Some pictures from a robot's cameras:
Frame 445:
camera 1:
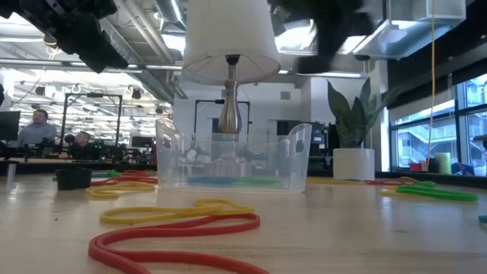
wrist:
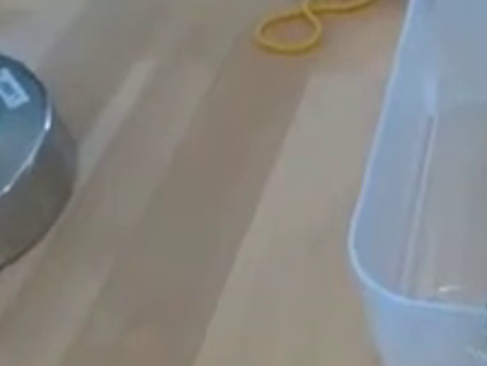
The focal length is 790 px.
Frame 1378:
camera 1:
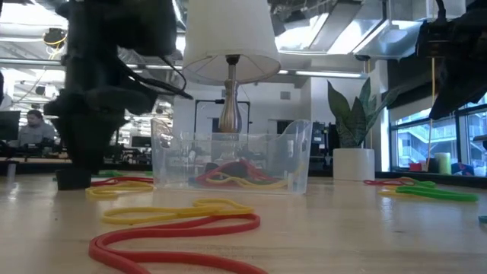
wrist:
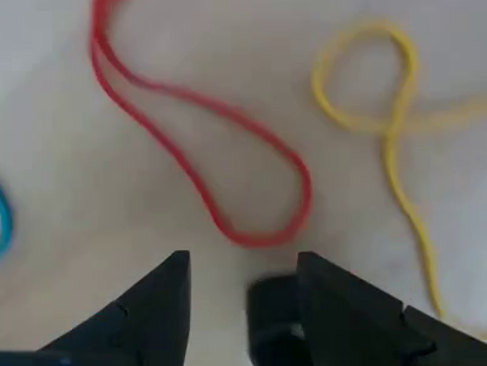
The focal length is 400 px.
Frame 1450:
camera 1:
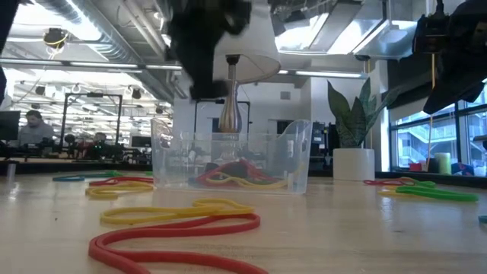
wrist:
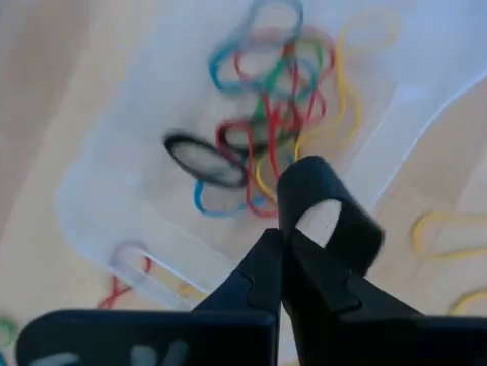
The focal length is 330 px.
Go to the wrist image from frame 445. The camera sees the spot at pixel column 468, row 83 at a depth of 39.9 cm.
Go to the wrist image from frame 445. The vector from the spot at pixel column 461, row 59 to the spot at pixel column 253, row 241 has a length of 14.2 cm.
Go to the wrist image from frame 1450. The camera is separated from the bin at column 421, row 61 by 22.6 cm.
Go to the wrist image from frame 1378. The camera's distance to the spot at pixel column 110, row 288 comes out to 12.4 cm.
